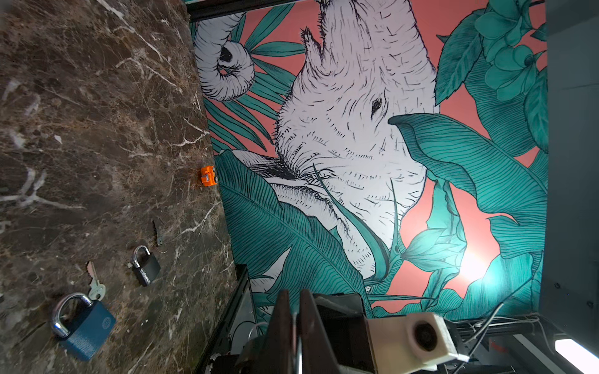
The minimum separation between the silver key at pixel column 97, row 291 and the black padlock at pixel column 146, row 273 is 4.0 centimetres.
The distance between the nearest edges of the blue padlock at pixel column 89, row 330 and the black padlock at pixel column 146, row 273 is 5.4 centimetres.
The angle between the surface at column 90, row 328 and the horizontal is 1°.
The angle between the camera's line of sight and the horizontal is 3°.
